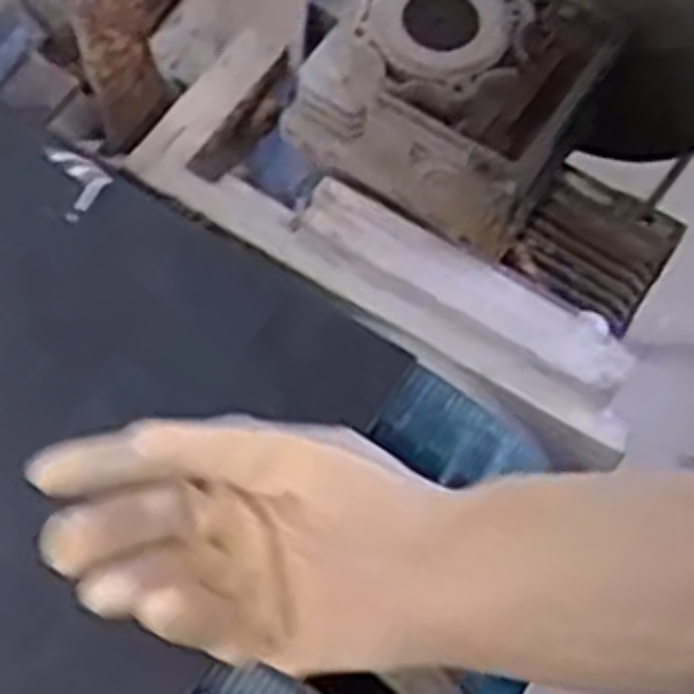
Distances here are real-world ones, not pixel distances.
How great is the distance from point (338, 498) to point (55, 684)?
0.21 meters

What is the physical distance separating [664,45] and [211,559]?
0.38 meters

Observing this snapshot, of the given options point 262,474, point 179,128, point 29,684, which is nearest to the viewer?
point 262,474

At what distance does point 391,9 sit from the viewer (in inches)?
24.79

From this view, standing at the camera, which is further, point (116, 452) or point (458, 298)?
point (458, 298)

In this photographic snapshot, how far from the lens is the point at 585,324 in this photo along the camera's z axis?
2.252 feet

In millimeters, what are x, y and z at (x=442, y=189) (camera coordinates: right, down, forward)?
(50, -83, 651)

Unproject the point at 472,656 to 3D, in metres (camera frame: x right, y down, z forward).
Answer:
(0.046, 0.113, 0.456)

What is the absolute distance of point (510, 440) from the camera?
0.64m

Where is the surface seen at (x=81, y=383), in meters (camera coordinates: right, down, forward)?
(-0.133, 0.018, 0.618)

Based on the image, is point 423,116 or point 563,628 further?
point 423,116

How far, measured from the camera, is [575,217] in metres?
0.77

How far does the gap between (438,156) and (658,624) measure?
0.28 metres

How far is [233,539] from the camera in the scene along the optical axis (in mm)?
472

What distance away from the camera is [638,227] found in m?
0.76

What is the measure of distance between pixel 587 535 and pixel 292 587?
0.363 ft

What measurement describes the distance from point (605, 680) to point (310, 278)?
32.3cm

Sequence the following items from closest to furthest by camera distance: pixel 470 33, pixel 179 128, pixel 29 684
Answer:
1. pixel 29 684
2. pixel 470 33
3. pixel 179 128

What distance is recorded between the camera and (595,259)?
0.77 metres

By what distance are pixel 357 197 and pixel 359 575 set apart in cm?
30.7

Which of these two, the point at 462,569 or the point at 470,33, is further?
the point at 470,33

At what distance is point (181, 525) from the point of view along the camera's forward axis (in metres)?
0.47

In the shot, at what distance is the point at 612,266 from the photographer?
30.16 inches
